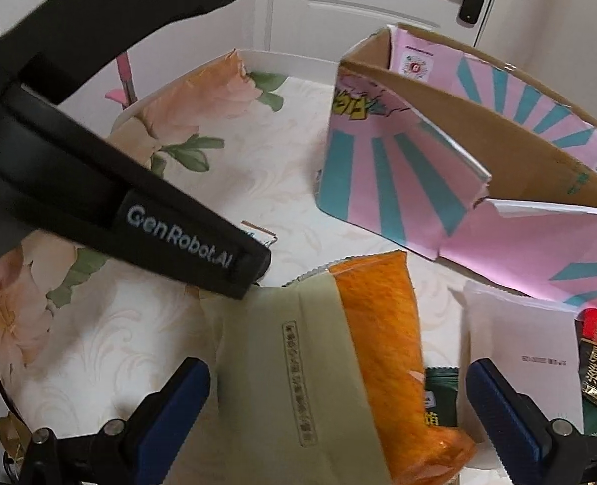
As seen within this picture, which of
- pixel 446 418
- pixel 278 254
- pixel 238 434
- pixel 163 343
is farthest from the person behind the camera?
pixel 278 254

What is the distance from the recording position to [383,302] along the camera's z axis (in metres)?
0.111

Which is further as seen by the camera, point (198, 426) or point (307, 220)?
point (307, 220)

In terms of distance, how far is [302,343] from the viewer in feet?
0.323

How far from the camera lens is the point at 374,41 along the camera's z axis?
0.529 ft

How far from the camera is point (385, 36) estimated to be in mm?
185

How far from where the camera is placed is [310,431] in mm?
81

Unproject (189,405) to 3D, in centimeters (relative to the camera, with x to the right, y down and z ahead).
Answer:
(-3.8, 5.3, 8.7)

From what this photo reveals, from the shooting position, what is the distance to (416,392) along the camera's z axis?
86 mm

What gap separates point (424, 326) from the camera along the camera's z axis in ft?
0.498

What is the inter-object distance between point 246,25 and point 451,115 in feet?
3.892

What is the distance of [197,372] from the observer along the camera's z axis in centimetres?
9.6

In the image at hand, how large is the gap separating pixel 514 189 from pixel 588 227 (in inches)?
1.96

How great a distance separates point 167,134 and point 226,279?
0.220 metres

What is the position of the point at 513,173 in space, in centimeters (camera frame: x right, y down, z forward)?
(9.9, -3.6, 11.6)

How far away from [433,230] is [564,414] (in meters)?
0.127

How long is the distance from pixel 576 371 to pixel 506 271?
0.255ft

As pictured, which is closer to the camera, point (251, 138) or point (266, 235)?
point (266, 235)

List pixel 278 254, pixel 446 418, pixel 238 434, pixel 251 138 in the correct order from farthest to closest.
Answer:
1. pixel 251 138
2. pixel 278 254
3. pixel 446 418
4. pixel 238 434

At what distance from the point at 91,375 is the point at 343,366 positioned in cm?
13.7

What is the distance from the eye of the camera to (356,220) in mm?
190

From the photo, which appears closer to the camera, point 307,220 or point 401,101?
point 401,101

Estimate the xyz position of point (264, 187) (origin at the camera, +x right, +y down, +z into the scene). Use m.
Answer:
(-0.025, -0.039, 0.215)
